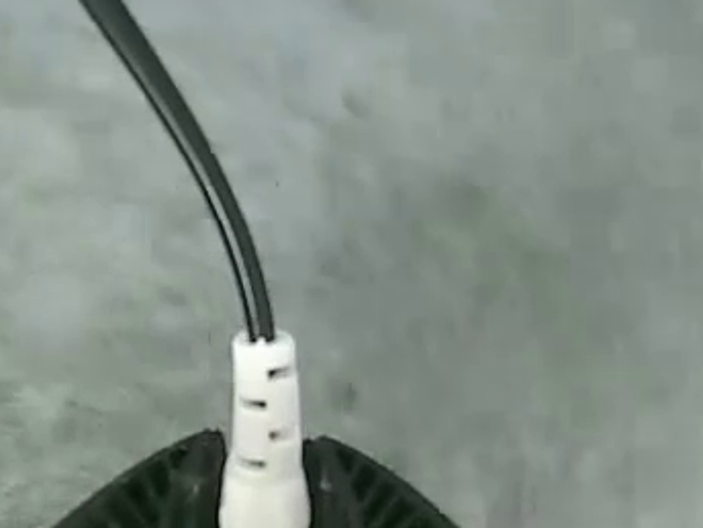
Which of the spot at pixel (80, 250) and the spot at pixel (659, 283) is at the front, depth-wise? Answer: The spot at pixel (80, 250).
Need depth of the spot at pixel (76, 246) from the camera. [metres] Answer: 0.165 m.
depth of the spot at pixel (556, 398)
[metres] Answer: 0.192 m.
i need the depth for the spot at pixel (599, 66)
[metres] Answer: 0.180 m.
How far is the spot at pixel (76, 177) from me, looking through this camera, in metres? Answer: 0.163 m.
